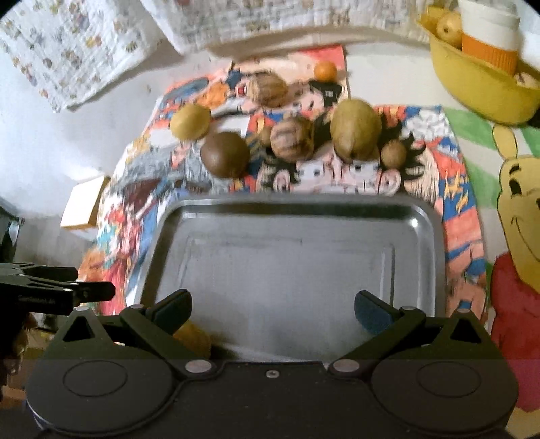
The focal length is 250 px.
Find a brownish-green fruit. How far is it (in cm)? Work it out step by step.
Location: (223, 151)
Edge pixels: (225, 131), (225, 178)
Size in pixels = 178 - 131 = 47 px
True size ≈ 5.4 cm
Distance = focal length × true size / size in pixels = 250 × 5.4 / 47 = 28.7 cm
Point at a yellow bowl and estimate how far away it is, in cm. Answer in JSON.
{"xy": [462, 83], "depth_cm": 19.2}
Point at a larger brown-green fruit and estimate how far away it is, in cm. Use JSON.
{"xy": [355, 125], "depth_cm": 21.5}
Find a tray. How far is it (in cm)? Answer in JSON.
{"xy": [274, 270], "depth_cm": 23.2}
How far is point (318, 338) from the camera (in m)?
0.195
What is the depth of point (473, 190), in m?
0.193
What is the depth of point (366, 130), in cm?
21.5
